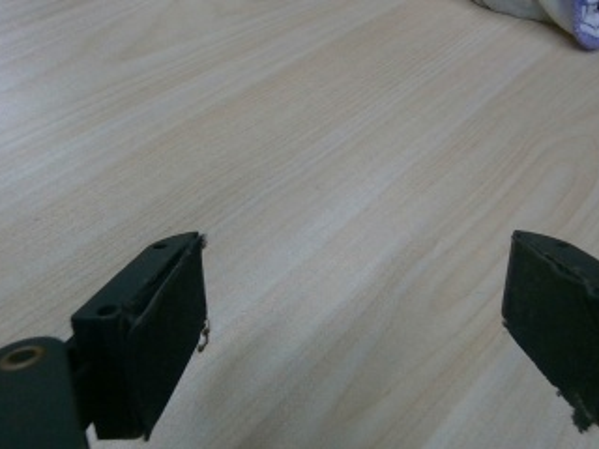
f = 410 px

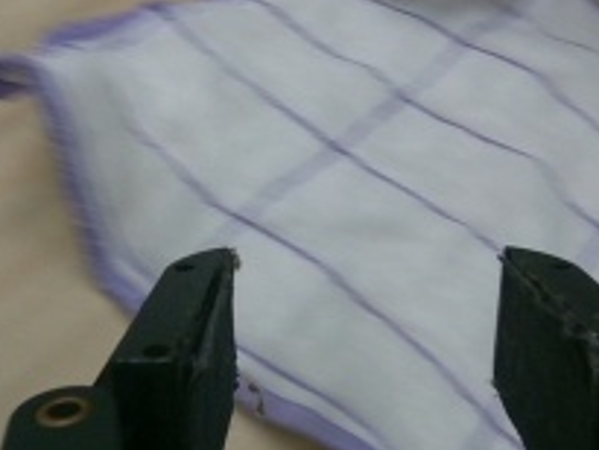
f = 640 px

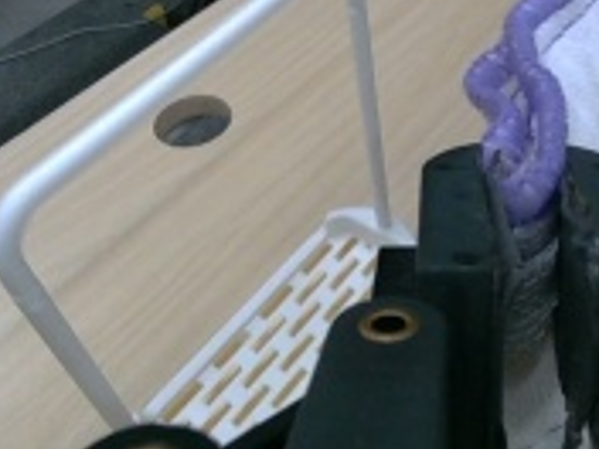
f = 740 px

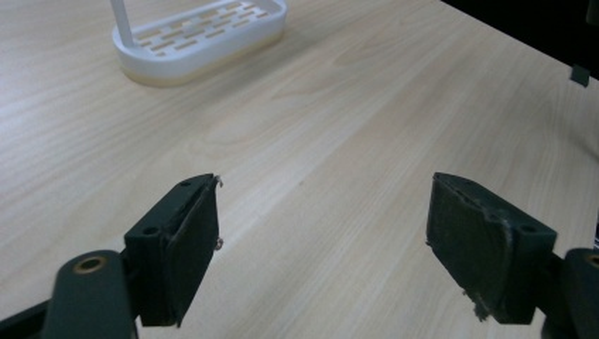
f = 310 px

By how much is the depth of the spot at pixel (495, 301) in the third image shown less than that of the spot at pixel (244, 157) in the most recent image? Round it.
14 centimeters
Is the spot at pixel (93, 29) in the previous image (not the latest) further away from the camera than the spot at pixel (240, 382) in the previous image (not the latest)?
yes
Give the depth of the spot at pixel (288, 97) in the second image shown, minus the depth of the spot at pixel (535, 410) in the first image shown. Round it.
11 centimeters
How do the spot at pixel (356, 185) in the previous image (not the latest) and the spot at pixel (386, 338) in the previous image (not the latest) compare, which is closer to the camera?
the spot at pixel (386, 338) in the previous image (not the latest)
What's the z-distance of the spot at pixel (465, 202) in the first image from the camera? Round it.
approx. 16 centimeters
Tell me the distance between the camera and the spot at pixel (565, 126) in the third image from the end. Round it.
approx. 24 centimeters
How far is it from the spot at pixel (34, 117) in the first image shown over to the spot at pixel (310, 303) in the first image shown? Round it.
approx. 14 centimeters
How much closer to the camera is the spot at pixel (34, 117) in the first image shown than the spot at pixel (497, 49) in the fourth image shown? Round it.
22 centimeters
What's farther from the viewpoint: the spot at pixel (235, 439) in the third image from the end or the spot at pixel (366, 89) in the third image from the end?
the spot at pixel (366, 89) in the third image from the end
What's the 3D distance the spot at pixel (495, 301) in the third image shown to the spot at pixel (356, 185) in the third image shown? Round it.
approx. 37 centimeters
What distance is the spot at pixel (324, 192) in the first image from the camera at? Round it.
approx. 16 centimeters
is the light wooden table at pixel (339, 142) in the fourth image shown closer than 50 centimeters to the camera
yes
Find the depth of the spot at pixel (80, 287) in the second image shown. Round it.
approx. 17 centimeters
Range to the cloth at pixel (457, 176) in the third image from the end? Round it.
approx. 22 centimeters
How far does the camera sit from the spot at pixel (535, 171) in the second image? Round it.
approx. 23 centimeters
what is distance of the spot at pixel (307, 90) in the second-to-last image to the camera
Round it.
approx. 50 centimeters
